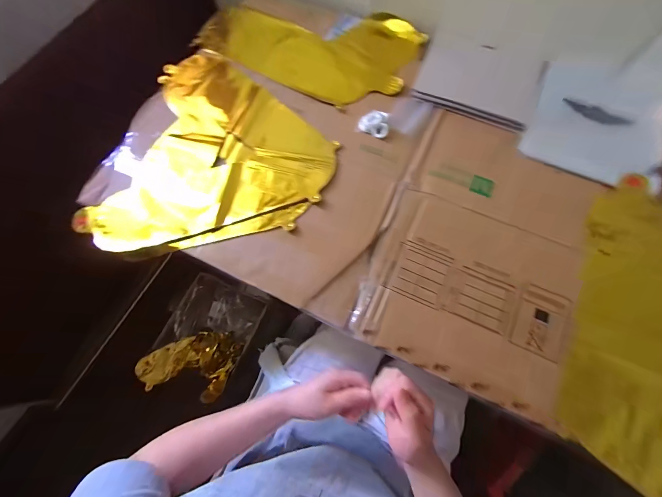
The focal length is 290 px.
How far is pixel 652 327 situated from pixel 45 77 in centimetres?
126.8

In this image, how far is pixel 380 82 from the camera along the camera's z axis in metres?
0.591

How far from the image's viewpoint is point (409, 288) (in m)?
0.420

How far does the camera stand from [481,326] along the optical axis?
402 mm

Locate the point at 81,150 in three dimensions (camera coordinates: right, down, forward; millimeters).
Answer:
(-712, -279, 840)

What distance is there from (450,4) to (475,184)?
37.7cm

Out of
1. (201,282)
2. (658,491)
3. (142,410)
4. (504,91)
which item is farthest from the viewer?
(201,282)

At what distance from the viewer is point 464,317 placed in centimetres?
40.6

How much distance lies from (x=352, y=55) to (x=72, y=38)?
0.684 m

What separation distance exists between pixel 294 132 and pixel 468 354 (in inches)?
16.88

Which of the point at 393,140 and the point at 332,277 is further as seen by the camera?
the point at 393,140

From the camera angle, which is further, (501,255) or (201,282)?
(201,282)

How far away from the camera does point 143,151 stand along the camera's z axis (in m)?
0.500

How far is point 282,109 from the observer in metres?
0.497

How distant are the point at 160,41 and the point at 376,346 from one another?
1083 mm

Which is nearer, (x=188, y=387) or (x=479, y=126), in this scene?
(x=479, y=126)

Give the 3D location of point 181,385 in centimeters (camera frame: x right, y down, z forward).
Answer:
(-39.3, 35.9, 77.2)

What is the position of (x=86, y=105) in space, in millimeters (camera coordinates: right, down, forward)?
(-670, -393, 806)

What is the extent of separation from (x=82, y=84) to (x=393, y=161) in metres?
0.857

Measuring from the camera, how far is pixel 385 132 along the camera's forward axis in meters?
0.499

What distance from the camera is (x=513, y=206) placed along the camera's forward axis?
17.83 inches

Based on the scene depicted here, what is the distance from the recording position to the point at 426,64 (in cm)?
60.4

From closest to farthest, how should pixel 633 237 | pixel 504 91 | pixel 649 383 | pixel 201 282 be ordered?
pixel 649 383
pixel 633 237
pixel 504 91
pixel 201 282
